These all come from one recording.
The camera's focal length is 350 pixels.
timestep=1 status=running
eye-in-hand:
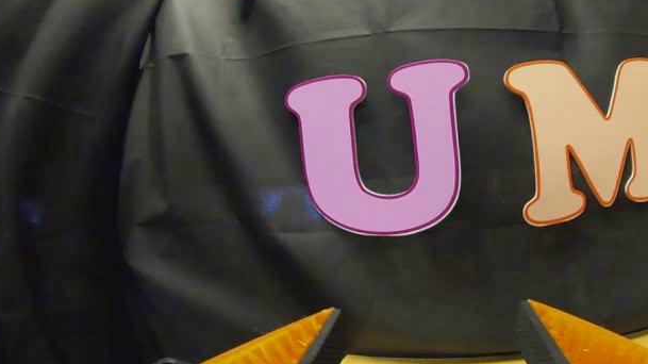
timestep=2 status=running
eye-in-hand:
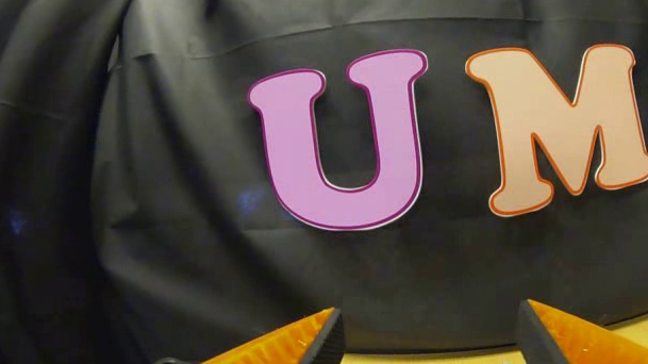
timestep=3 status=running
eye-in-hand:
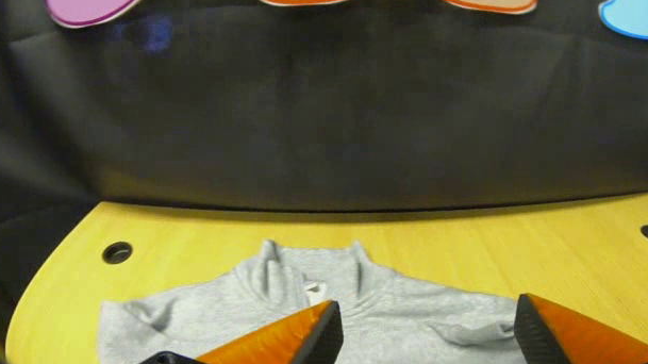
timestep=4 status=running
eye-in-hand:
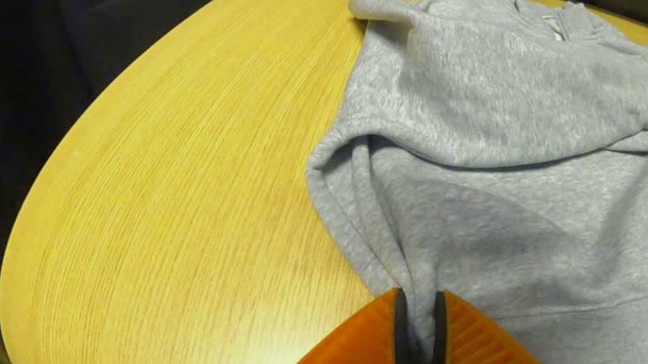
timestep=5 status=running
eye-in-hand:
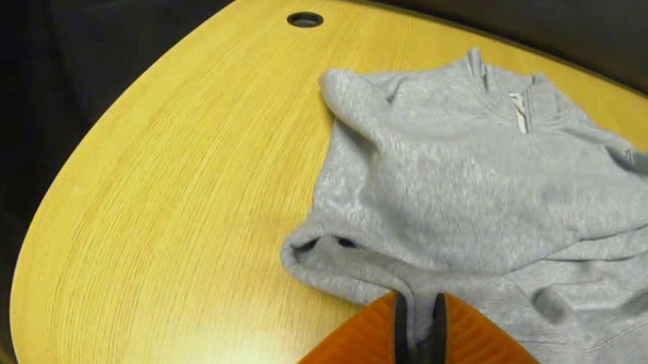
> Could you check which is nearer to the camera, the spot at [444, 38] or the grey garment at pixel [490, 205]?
grey garment at pixel [490, 205]
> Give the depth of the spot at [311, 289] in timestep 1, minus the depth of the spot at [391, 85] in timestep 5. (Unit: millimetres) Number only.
278
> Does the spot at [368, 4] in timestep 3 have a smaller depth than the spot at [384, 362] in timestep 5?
No.
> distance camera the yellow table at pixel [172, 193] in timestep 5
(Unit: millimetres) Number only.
268
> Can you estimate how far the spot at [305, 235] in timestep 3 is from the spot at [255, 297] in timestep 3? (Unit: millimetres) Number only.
140
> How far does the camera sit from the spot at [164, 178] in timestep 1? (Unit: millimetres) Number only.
668
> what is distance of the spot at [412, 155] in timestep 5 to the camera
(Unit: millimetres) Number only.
218
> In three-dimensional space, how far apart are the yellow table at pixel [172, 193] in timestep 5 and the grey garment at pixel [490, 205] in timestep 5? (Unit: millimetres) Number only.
250
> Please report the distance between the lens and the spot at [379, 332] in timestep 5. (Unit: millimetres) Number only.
109
